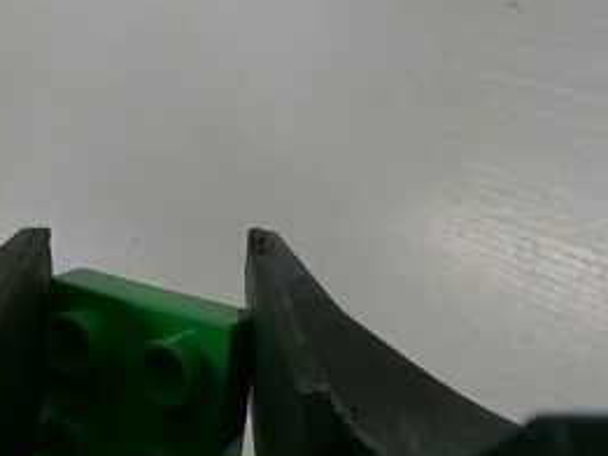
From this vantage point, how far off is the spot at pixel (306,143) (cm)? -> Roughly 41.6 cm from the viewpoint.
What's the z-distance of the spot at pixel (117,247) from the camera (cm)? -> Roughly 47.2 cm.
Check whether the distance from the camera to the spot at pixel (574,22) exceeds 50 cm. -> No.
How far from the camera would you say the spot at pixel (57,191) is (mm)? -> 509 mm or so.
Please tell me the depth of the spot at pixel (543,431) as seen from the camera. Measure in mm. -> The spot at pixel (543,431) sits about 38 mm away.
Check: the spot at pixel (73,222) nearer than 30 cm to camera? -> No.
